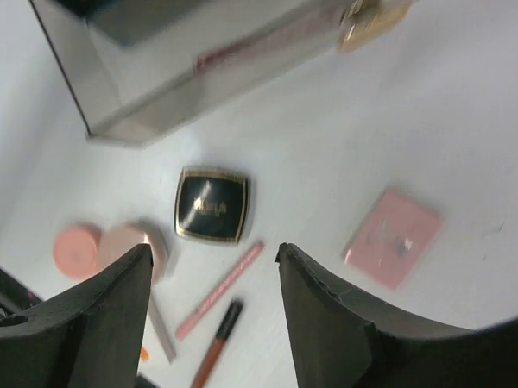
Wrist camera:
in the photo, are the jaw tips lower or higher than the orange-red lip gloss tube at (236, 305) Higher
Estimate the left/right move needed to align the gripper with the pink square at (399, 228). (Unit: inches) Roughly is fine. 6 in to the right
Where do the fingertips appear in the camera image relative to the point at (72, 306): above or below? Above
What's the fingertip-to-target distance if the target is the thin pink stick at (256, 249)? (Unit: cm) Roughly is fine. About 20 cm
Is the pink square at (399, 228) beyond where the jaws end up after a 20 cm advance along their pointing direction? Nope
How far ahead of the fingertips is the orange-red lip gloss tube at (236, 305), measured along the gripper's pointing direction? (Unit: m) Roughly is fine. About 0.07 m
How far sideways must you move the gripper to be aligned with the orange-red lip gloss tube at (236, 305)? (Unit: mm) 19 mm to the right
